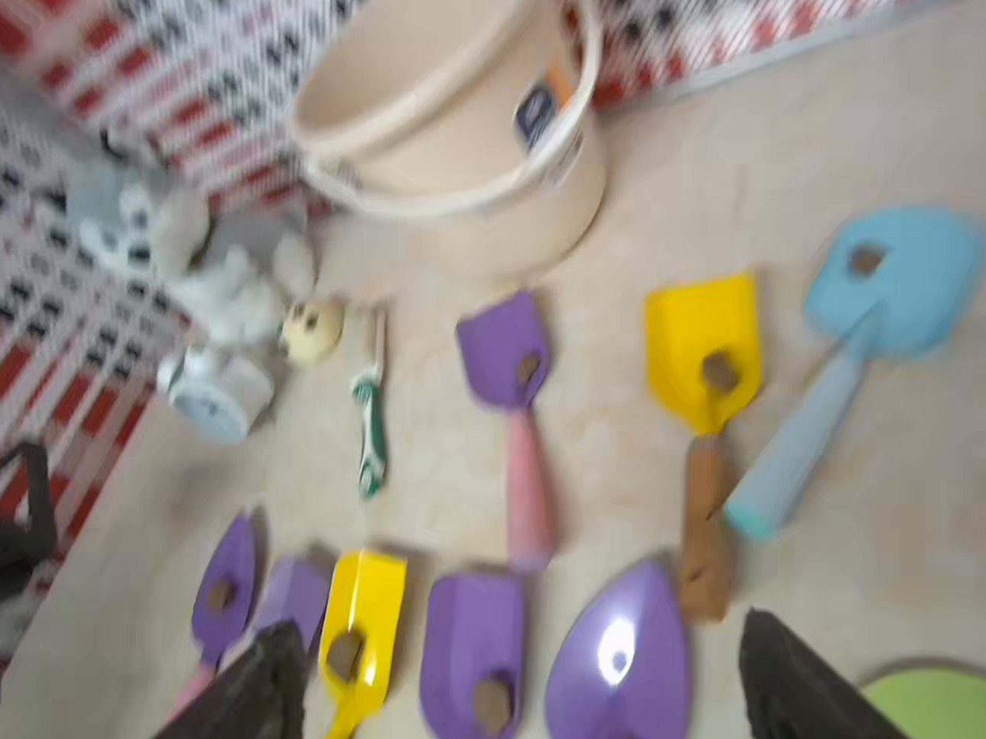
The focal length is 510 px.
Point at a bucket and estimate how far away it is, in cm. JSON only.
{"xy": [443, 127], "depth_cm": 31.0}
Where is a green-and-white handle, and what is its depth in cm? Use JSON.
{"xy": [367, 390], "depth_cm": 46.6}
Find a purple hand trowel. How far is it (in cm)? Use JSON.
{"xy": [478, 602], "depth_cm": 30.9}
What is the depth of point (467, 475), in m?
0.377
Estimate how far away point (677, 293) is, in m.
0.338
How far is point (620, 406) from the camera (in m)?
0.342
